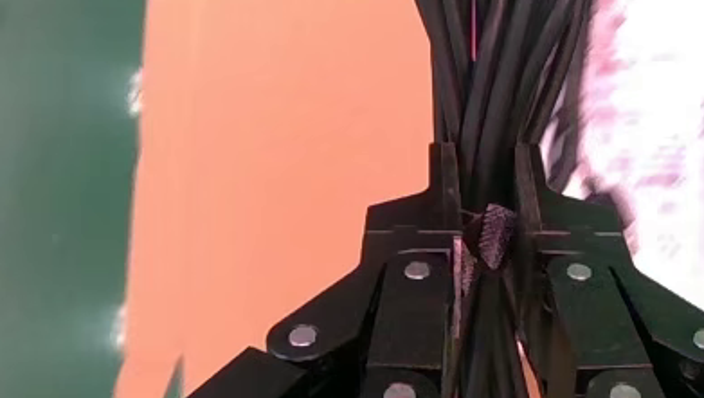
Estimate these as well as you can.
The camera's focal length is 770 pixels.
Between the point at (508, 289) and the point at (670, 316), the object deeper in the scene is the point at (508, 289).
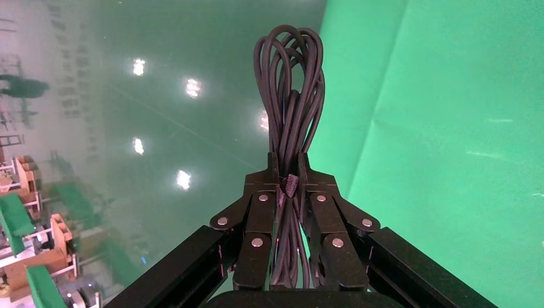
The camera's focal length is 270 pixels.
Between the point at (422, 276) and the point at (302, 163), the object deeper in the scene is the point at (302, 163).
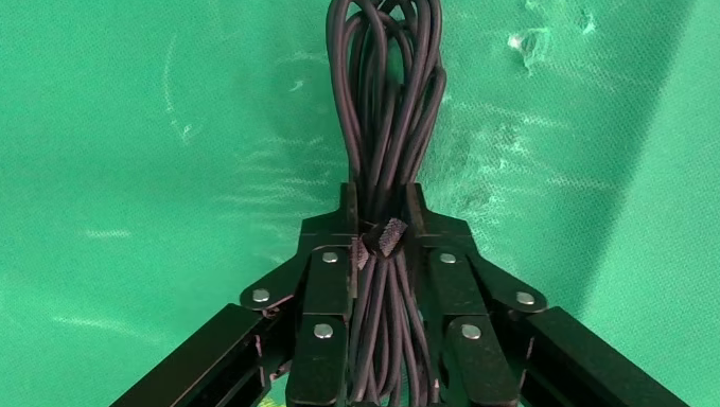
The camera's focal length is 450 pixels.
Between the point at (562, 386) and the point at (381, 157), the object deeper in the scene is the point at (381, 157).
